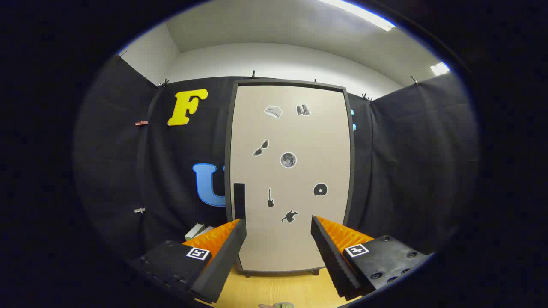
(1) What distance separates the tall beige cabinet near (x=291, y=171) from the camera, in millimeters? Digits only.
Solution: 358
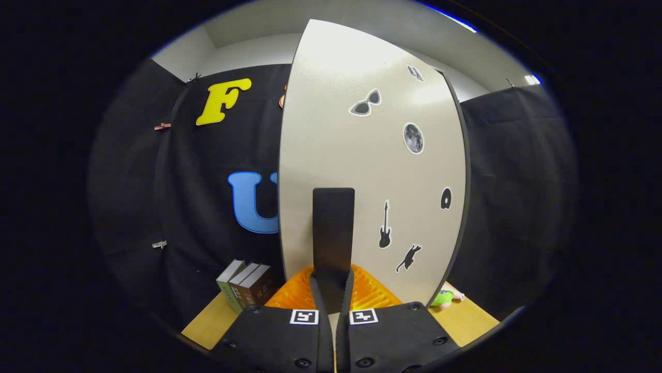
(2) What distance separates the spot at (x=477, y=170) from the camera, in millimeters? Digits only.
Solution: 797
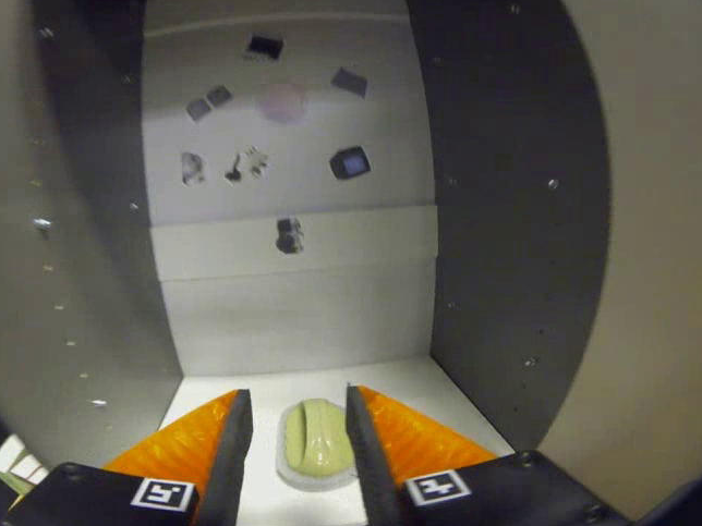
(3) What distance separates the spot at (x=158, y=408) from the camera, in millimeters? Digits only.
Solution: 320
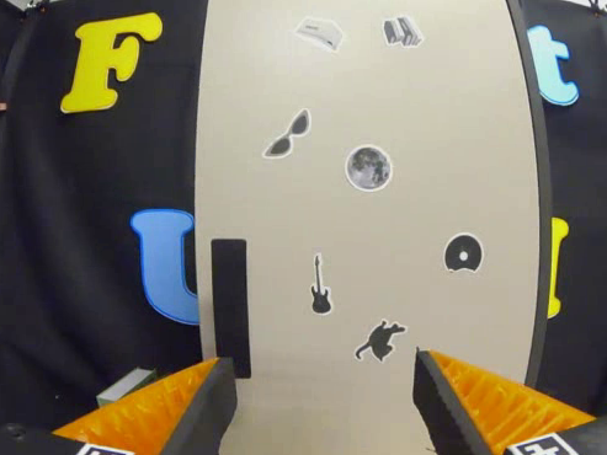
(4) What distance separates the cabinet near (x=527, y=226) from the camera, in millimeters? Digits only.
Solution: 366
